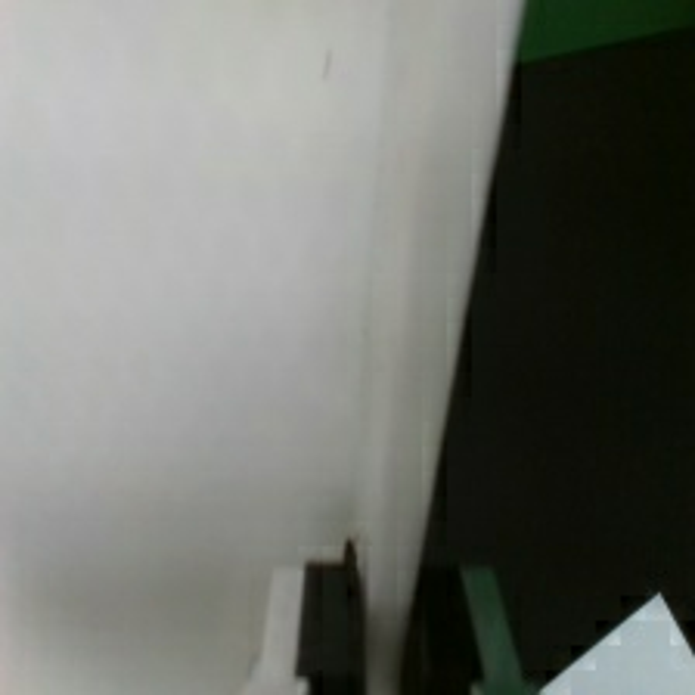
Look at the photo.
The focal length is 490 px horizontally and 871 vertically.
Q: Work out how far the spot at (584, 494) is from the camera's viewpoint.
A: 225 mm.
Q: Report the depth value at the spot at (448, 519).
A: 212 mm.
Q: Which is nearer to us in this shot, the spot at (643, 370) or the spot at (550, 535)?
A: The spot at (550, 535).
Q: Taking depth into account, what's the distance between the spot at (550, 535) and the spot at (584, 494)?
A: 24 mm.
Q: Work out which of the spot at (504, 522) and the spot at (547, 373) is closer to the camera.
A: The spot at (504, 522).
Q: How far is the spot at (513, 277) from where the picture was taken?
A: 287 mm.
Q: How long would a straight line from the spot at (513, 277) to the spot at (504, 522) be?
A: 103 mm.
